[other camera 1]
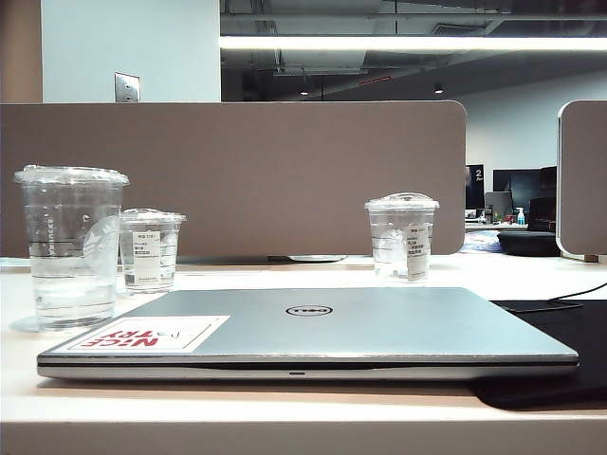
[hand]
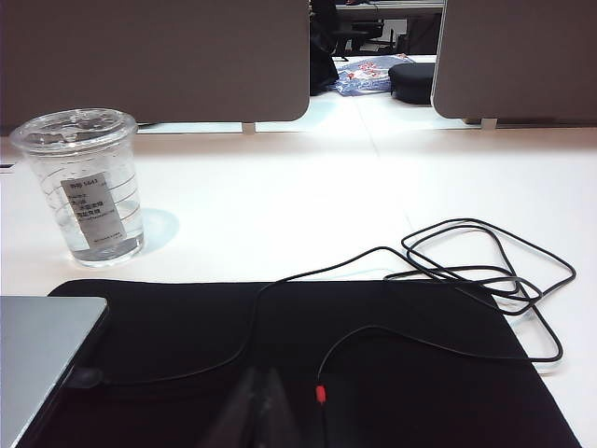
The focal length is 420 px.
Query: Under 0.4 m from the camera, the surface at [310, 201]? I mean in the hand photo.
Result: nope
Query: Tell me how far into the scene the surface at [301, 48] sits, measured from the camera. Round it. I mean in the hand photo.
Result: 0.61 m.
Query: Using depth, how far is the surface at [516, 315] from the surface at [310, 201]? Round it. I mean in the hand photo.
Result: Approximately 0.25 m.
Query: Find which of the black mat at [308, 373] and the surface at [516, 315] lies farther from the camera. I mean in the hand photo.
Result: My answer is the surface at [516, 315].
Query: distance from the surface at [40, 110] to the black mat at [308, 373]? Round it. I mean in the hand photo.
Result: It's about 0.63 m.
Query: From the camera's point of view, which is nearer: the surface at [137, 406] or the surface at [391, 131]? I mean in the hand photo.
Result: Pretty sure it's the surface at [137, 406].
